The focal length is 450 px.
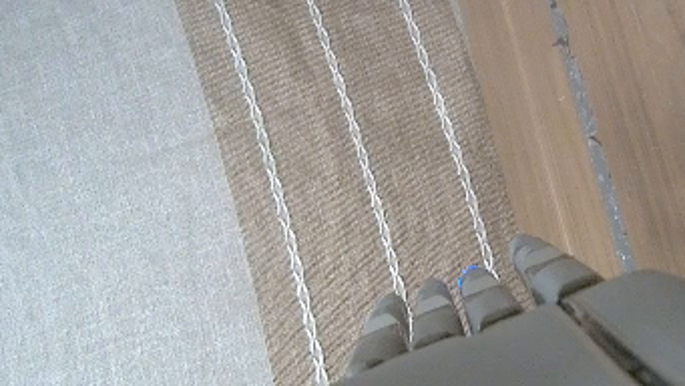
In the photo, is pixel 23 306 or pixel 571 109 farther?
pixel 23 306

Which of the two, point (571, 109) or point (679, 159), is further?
point (571, 109)

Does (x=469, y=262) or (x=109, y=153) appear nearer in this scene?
(x=469, y=262)

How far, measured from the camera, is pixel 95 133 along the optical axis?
609 millimetres

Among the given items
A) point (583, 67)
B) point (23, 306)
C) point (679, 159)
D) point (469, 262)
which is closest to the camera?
point (679, 159)

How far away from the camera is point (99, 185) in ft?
1.944

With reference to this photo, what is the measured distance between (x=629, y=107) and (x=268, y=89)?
441 millimetres

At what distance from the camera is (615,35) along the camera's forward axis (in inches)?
7.56

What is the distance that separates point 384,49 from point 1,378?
21.63 inches

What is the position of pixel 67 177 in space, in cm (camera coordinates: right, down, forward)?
(-31.7, -1.3, 60.3)

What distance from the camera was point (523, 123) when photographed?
373mm

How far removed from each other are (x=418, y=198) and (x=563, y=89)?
0.243 meters

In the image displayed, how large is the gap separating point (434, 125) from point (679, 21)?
36.5 cm

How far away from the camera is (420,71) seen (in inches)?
20.80

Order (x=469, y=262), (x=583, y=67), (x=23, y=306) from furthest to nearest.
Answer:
1. (x=23, y=306)
2. (x=469, y=262)
3. (x=583, y=67)

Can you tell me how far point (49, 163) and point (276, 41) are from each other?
0.303 meters

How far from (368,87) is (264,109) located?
4.97 inches

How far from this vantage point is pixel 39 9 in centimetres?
66.6

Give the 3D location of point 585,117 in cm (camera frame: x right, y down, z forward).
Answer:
(14.0, -4.0, 24.1)

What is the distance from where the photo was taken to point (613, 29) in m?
0.193

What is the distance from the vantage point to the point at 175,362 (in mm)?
519

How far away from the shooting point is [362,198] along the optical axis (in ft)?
1.672

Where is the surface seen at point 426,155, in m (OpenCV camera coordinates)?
(0.099, -0.038, 0.505)
